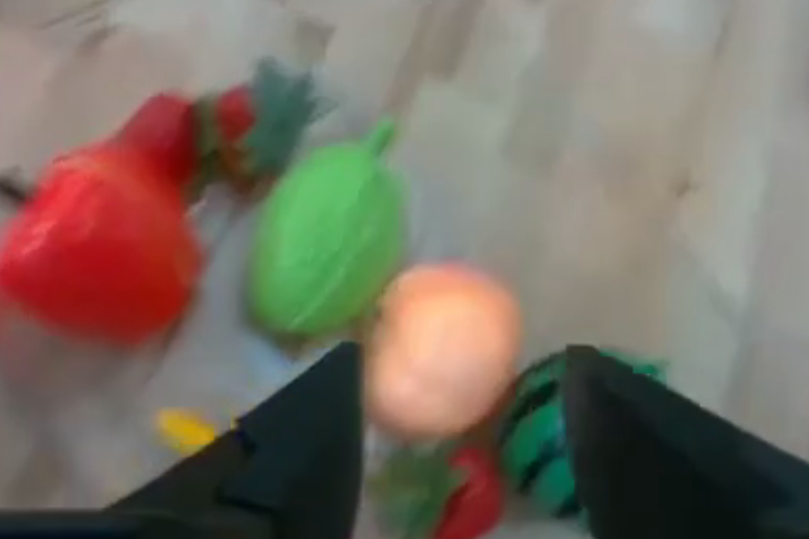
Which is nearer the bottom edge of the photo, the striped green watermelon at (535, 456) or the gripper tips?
the striped green watermelon at (535, 456)
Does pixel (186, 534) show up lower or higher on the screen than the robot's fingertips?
lower
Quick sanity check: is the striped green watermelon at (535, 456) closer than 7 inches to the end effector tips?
yes
